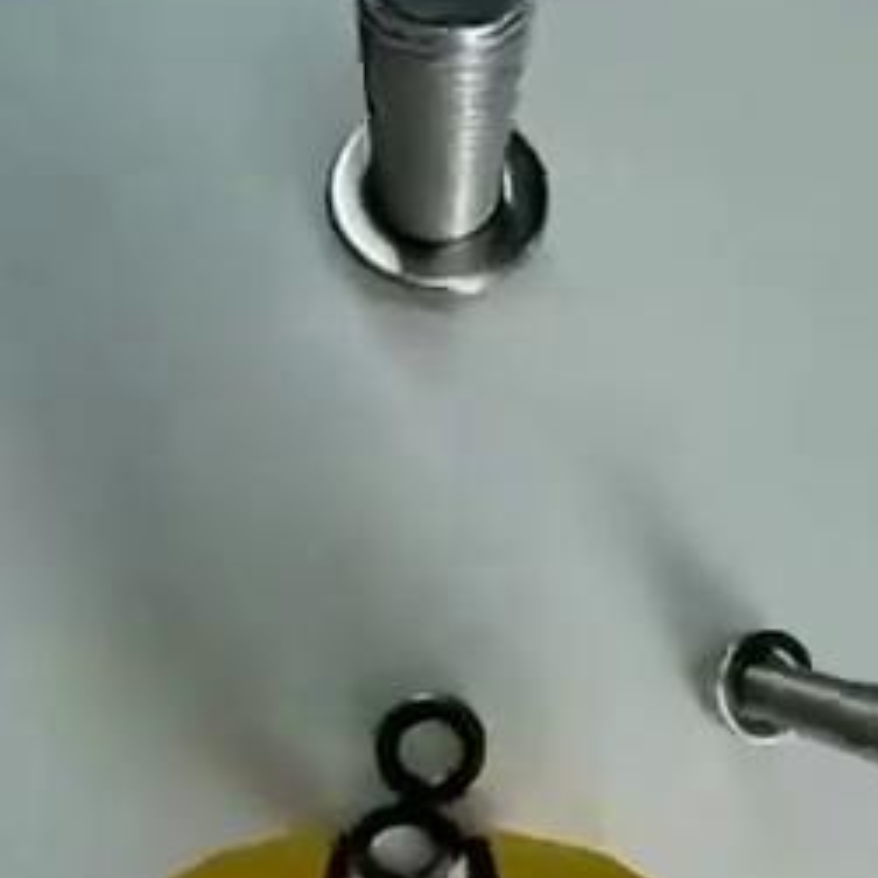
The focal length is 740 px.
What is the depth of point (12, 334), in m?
0.133
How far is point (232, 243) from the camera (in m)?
0.132
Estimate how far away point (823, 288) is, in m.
0.126
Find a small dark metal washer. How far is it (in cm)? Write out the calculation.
Pixel: (425, 711)
Edge pixels: (376, 748), (484, 748)
Span in the image = 484 − 376 = 108 px
True span ≈ 1.8 cm
Depth = focal length × true span / span in the image = 740 × 1.8 / 108 = 12.3 cm
